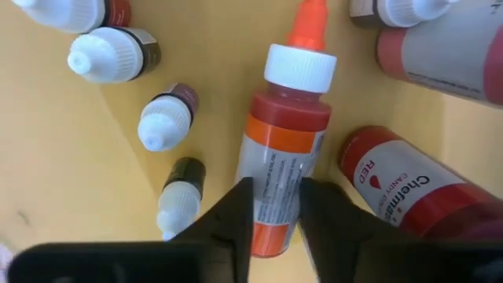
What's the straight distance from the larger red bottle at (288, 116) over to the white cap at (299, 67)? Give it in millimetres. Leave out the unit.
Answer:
18
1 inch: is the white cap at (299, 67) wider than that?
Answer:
No
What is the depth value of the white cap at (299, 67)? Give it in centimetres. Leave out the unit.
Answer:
9.1
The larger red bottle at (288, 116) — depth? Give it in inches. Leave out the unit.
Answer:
3.7
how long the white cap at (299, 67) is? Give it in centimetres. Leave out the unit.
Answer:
2.6
